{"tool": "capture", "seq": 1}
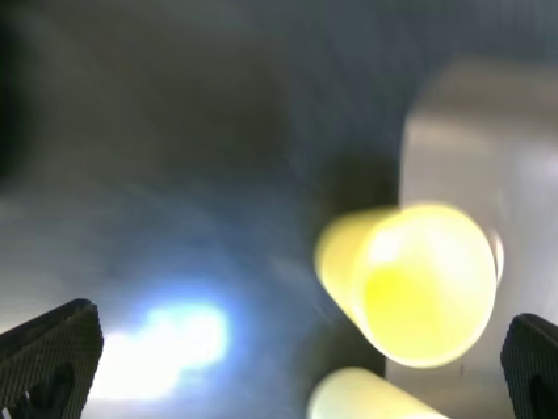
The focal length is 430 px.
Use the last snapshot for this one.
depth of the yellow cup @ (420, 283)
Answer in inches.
10.0
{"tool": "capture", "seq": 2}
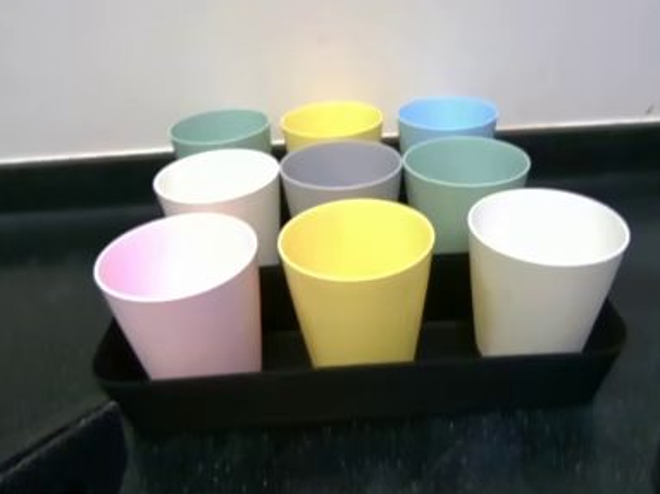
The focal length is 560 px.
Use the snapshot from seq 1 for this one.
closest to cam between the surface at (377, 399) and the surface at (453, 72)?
surface at (377, 399)
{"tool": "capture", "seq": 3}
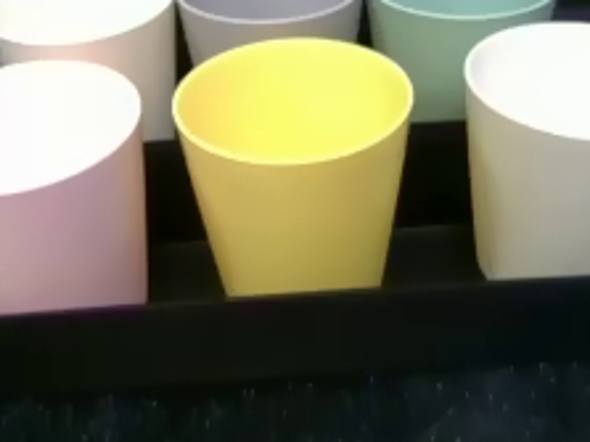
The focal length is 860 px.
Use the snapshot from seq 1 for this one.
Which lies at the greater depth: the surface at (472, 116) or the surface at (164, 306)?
surface at (472, 116)
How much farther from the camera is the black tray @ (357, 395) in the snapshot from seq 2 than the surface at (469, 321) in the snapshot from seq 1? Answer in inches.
2.2
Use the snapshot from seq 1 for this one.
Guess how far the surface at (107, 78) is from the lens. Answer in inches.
9.3
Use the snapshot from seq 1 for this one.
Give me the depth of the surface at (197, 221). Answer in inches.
9.9
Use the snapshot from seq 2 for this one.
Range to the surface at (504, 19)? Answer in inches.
18.4
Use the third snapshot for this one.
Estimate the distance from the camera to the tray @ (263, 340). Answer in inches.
11.2
